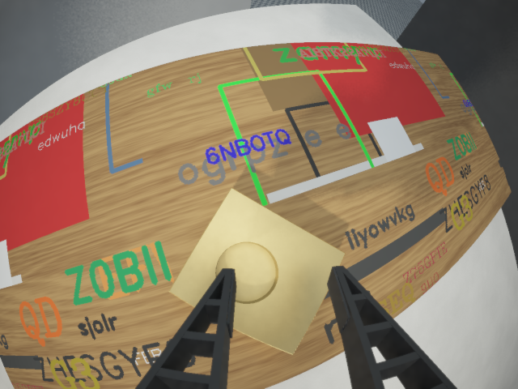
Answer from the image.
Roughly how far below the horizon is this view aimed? 72 degrees.
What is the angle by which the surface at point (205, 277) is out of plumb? 90 degrees.
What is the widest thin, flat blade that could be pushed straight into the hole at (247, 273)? 3.0 centimetres.
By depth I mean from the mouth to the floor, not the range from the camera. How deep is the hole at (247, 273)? 0.7 centimetres.
